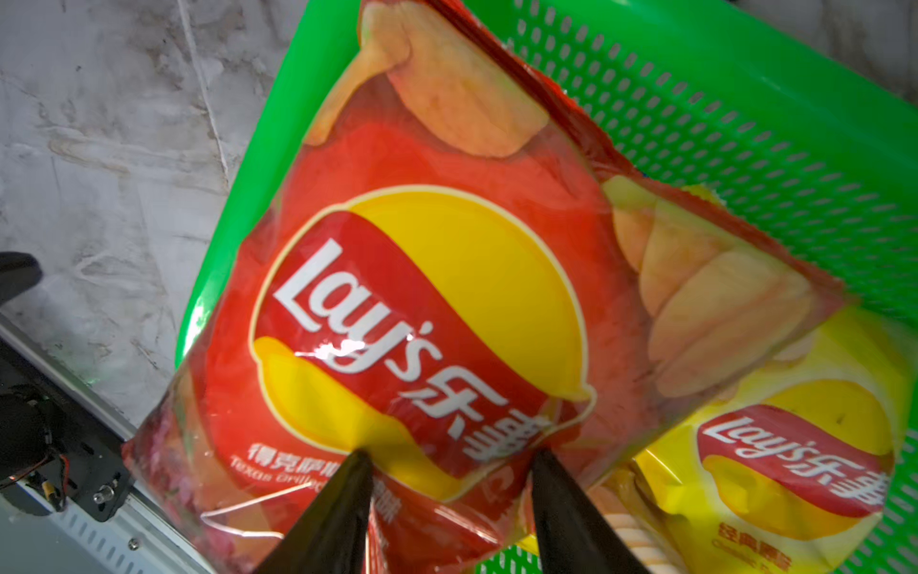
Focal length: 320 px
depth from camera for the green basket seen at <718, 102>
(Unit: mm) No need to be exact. Close to 121 mm.
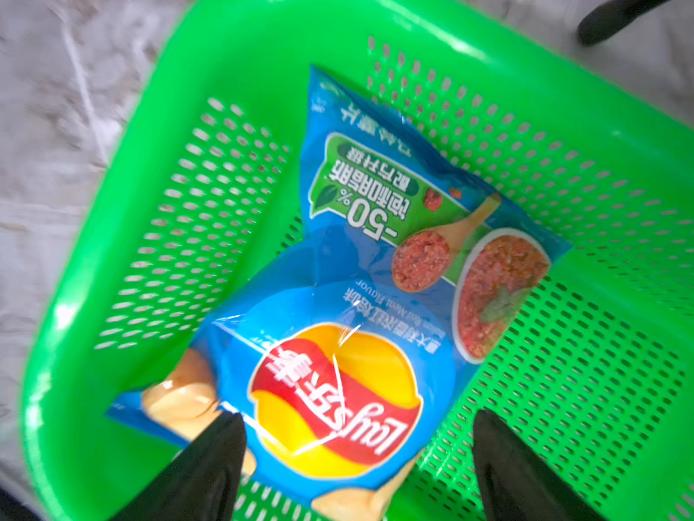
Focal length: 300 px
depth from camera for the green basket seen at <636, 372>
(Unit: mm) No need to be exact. Close to 194 mm.
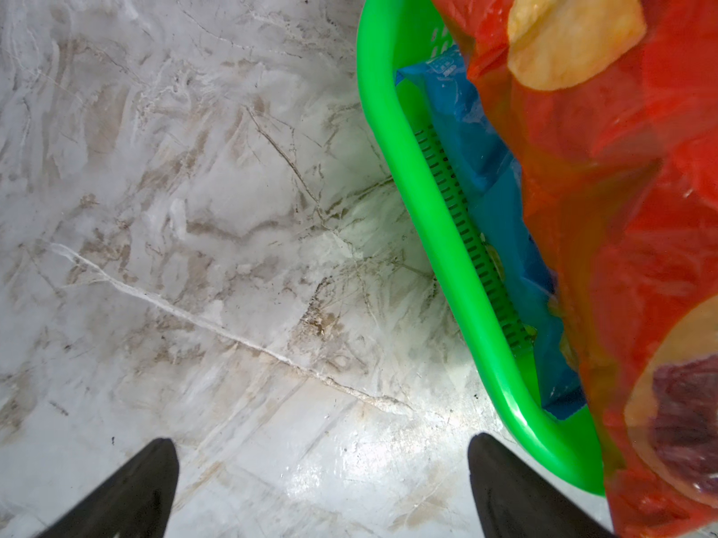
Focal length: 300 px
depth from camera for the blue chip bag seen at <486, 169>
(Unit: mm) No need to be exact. Close to 160 mm.
